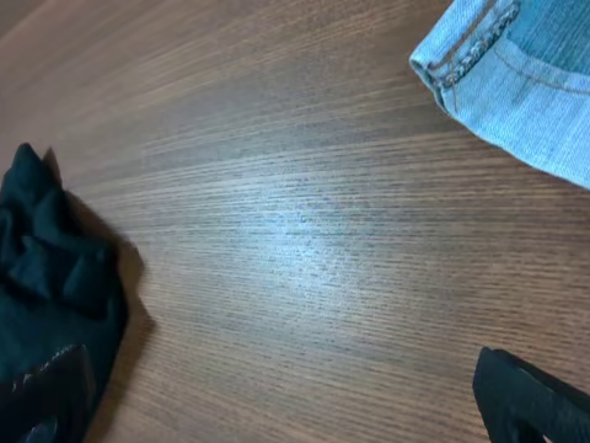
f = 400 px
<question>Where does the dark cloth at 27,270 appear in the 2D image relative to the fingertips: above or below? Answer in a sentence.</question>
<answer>In the 2D image, the dark cloth at 27,270 is above the fingertips.</answer>
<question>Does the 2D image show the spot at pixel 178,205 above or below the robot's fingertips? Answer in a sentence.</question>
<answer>In the 2D image, the spot at pixel 178,205 is above the robot's fingertips.</answer>
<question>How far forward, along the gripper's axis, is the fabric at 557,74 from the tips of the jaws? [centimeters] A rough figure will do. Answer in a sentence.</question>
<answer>Depth-wise, along the approach, the fabric at 557,74 lies in front of the fingers by 8 centimeters.</answer>
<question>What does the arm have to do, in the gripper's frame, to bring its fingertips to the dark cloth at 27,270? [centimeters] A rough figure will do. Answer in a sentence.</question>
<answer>Measured from the fingertips in gripper coordinates, the dark cloth at 27,270 lies 22 centimeters left, 10 centimeters down and 20 centimeters forward.</answer>
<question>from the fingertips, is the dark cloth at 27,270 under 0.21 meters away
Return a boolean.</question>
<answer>false</answer>
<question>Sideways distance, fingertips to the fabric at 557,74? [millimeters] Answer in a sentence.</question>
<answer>The side-to-side move that centers the gripper on the fabric at 557,74 is 93 millimeters right.</answer>
